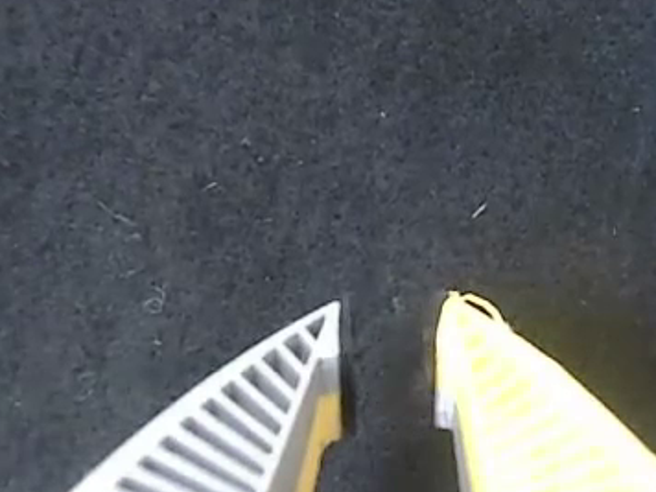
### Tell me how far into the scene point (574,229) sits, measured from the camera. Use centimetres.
15.9 cm

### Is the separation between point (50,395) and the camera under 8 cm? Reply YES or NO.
NO

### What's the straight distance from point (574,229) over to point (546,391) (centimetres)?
5.6 cm

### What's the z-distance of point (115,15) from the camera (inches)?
6.9 in

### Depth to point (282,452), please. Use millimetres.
99 mm

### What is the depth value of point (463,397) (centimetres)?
11.4 cm

